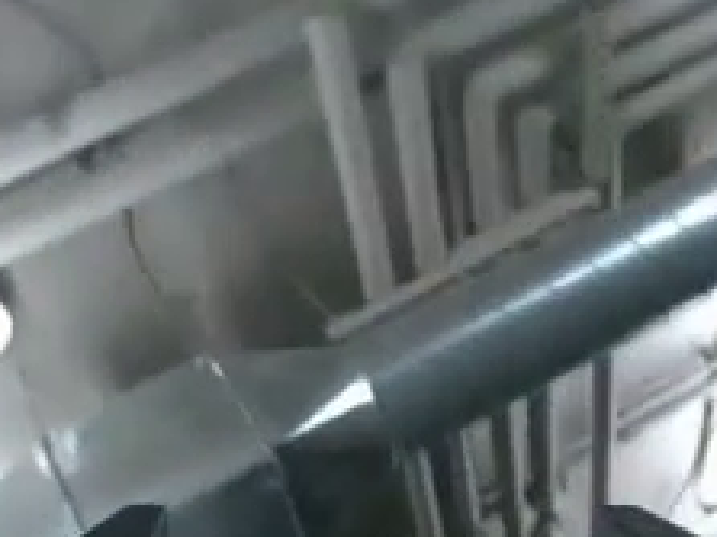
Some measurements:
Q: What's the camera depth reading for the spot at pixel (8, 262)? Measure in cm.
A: Roughly 228 centimeters.
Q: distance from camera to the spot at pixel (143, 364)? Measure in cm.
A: Close to 264 centimeters.
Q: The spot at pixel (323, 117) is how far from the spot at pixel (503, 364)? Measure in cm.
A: Somewhere around 71 centimeters.
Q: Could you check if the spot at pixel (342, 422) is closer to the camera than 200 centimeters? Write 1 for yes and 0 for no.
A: 0
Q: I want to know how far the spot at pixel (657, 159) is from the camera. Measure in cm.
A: 299 centimeters, roughly.
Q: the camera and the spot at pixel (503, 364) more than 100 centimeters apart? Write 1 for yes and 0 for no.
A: 1
